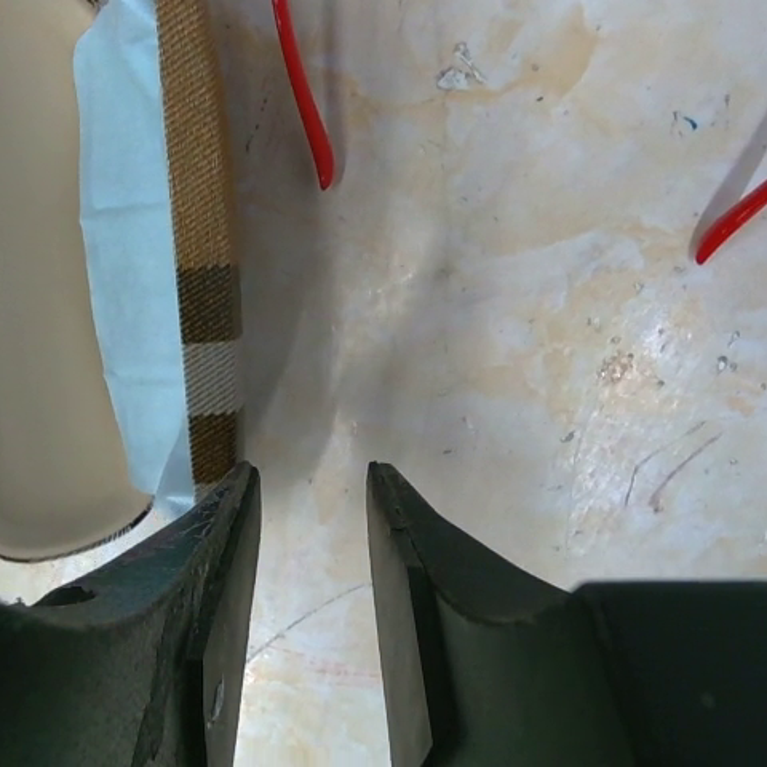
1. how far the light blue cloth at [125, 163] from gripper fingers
That's about 0.098 m.
